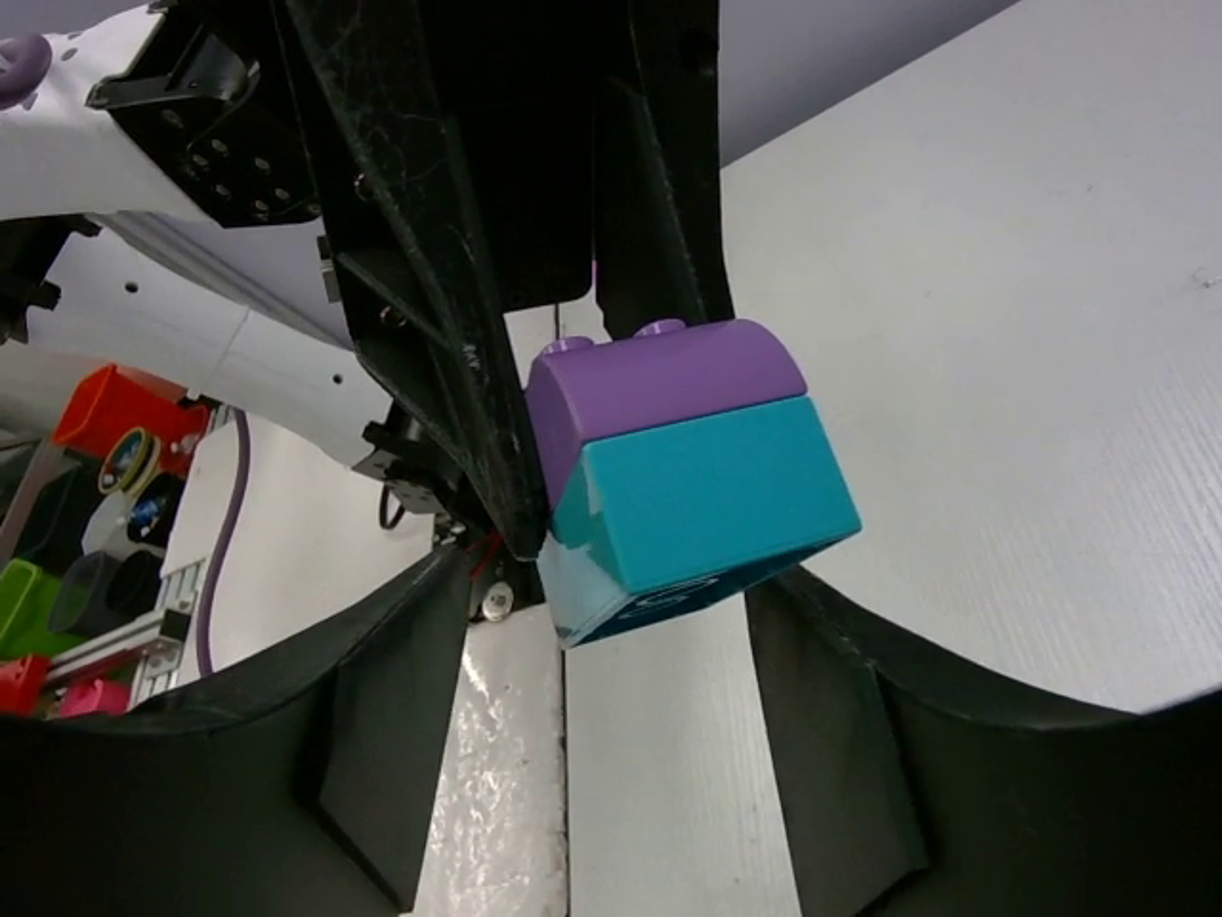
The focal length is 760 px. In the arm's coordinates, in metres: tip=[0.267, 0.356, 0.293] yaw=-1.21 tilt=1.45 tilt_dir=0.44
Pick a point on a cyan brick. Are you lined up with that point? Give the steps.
Cyan brick: pixel (697, 507)
Spot straight below the gripper: (604, 560)
Error right in the picture ≈ 0.040 m
Error up in the picture ≈ -0.019 m, ignoring height (the point only appears above the landing spot because of the viewpoint)
Picture right, in the arm's axes = (cos(yaw), sin(yaw)) = (cos(-1.21), sin(-1.21)) = (0.353, -0.936)
Picture up, in the arm's axes = (-sin(yaw), cos(yaw)) = (0.936, 0.353)
Move = error right * picture right + error up * picture up = 0.040 * (0.353, -0.936) + (-0.019) * (0.936, 0.353) = (-0.004, -0.044) m
Target = tip + move = (0.267, 0.356) + (-0.004, -0.044) = (0.263, 0.312) m
Distance to move = sqrt((-0.004)^2 + (-0.044)^2) = 0.044 m
Lined up (within 0.02 m)? 0.044 >= 0.02, so no
